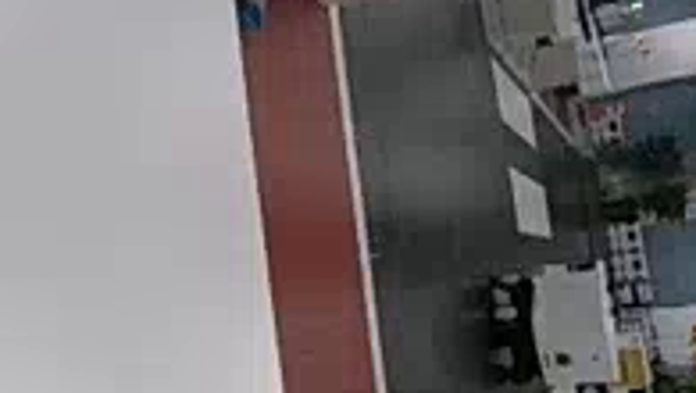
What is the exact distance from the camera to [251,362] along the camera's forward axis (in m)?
0.472

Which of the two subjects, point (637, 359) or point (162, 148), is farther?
point (637, 359)

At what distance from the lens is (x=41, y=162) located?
33.0 cm

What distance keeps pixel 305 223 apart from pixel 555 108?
28.893 feet

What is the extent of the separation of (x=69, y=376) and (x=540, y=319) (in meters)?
4.846

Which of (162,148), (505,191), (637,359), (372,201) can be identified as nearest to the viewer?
(162,148)

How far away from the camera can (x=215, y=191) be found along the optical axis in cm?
47.0

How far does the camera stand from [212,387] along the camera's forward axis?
42.7 centimetres

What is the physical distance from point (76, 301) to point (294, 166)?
2.278 metres

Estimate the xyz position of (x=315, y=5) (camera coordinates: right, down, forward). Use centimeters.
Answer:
(-13.6, -75.3, 305.4)

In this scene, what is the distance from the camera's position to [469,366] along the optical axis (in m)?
4.459

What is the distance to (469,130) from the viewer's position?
5585 mm

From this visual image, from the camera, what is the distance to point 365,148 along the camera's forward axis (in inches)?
132.35

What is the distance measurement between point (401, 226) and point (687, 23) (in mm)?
10973

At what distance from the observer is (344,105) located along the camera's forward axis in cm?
318.7

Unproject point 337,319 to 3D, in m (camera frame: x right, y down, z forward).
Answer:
(-0.047, 0.434, 2.755)

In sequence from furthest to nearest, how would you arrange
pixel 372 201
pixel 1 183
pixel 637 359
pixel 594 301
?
pixel 637 359
pixel 594 301
pixel 372 201
pixel 1 183

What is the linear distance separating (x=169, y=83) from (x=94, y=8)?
69 mm

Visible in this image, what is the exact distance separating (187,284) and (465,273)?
4.379 metres

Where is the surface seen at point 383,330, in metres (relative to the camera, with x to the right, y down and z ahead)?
(0.132, 0.541, 3.181)

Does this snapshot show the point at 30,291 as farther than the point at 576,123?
No

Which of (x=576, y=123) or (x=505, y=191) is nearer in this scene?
(x=505, y=191)

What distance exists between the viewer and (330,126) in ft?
9.807
